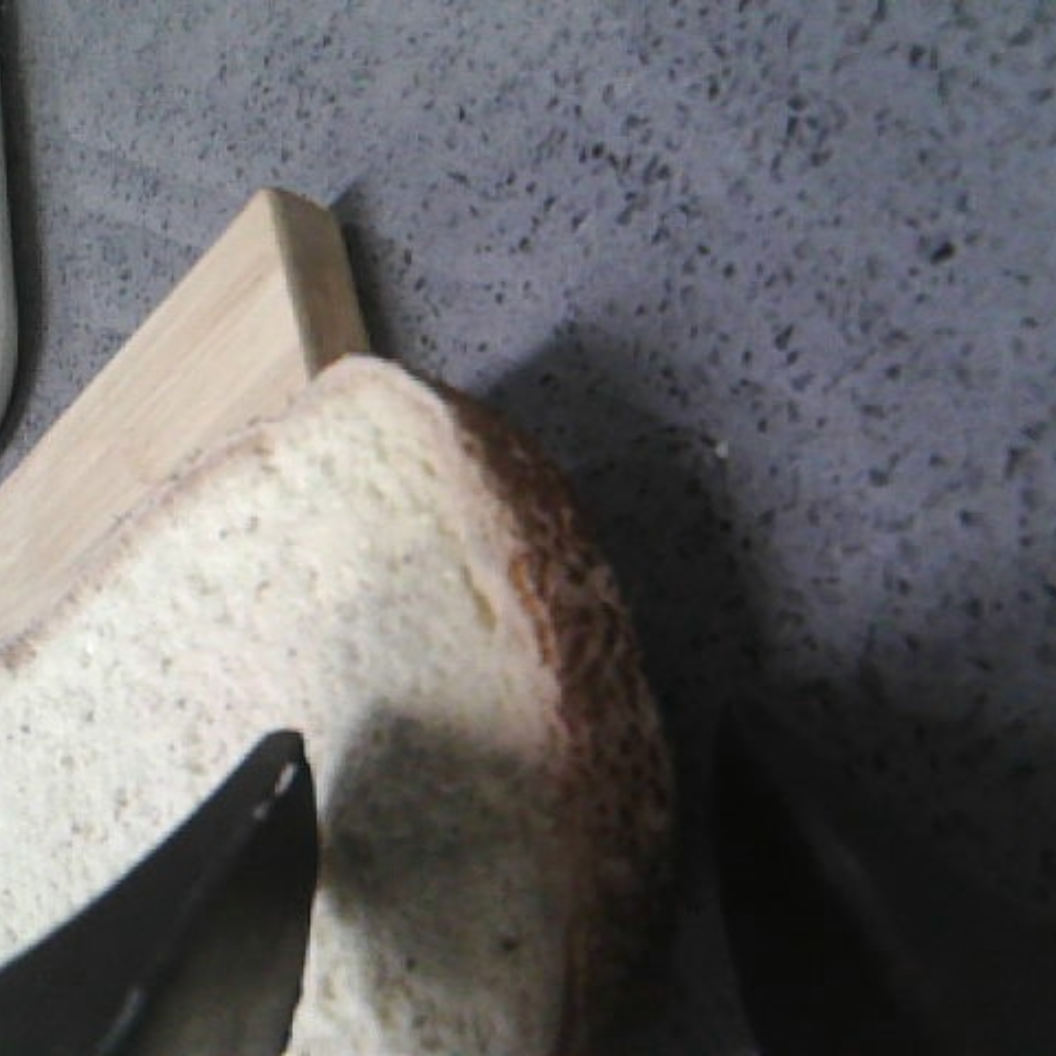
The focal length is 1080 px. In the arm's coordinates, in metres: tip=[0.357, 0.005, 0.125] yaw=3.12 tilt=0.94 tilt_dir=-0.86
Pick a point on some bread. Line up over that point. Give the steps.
Bread: at (372, 577)
Spot straight below the gripper: (529, 800)
Error right in the picture: about -0.019 m
Error up in the picture: about 0.027 m
Picture right, in the arm's axes = (cos(yaw), sin(yaw)) = (cos(3.12), sin(3.12)) = (-1.000, 0.022)
Picture up, in the arm's axes = (-sin(yaw), cos(yaw)) = (-0.022, -1.000)
Move = error right * picture right + error up * picture up = -0.019 * (-1.000, 0.022) + 0.027 * (-0.022, -1.000) = (0.018, -0.027) m
New position = tip + move = (0.357, 0.005) + (0.018, -0.027) = (0.375, -0.022) m
Length of the move = sqrt(0.018^2 + (-0.027)^2) = 0.032 m
Lined up before moving (within 0.02 m)? 0.032 >= 0.02, so no
